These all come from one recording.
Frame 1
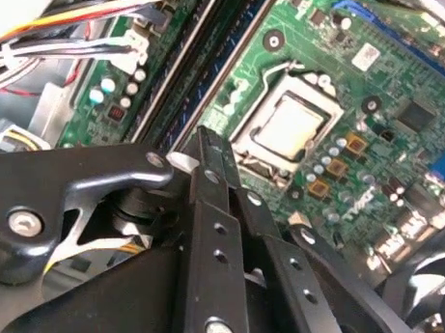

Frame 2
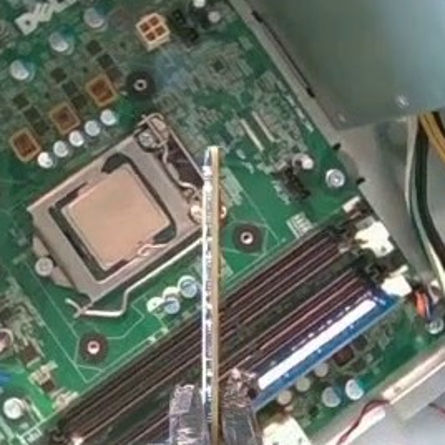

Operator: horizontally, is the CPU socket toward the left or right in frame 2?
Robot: left
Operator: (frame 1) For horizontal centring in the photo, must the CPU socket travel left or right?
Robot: left
